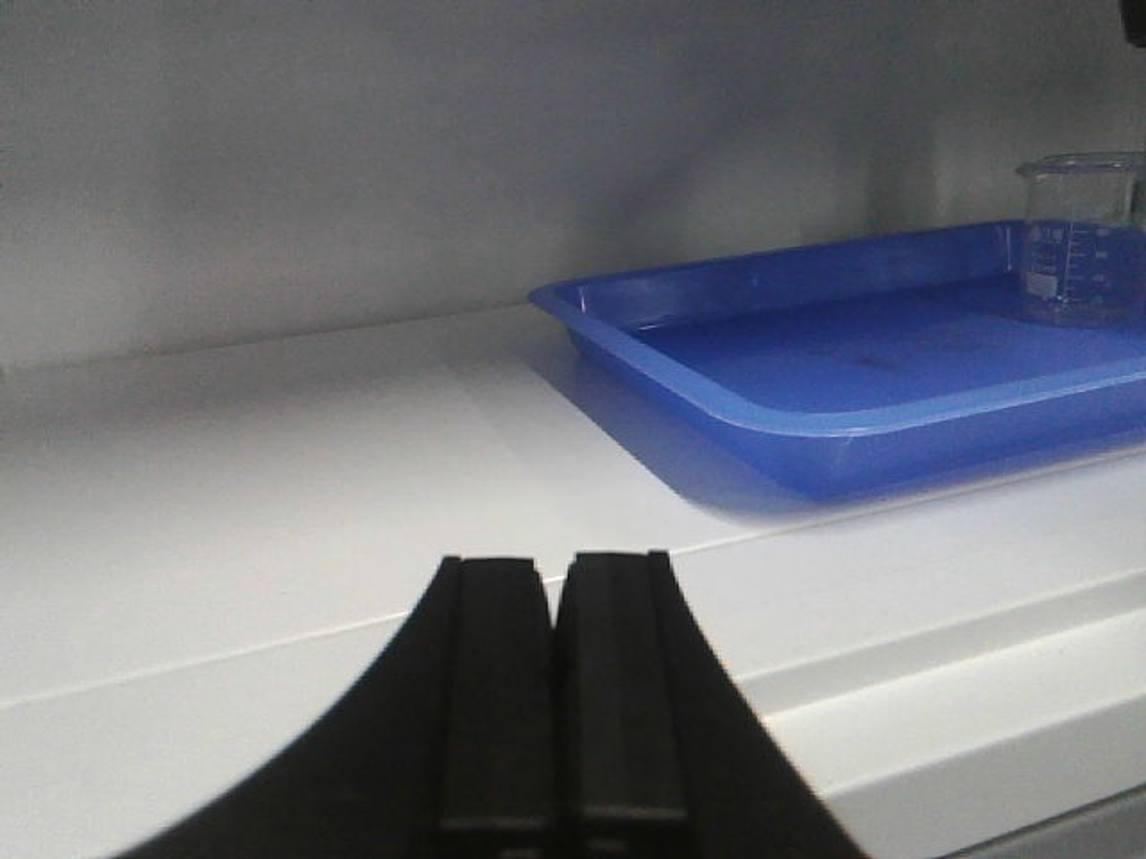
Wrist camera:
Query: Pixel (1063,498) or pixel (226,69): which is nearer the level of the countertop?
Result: pixel (1063,498)
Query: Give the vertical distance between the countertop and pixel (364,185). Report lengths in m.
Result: 0.086
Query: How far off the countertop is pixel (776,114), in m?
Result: 0.105
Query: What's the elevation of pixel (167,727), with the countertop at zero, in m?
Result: 0.000
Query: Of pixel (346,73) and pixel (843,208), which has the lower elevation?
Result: pixel (843,208)
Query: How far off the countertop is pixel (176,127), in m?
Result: 0.128
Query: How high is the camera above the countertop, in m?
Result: 0.120
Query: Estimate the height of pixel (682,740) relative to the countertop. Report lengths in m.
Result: 0.068
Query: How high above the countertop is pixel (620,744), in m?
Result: 0.068
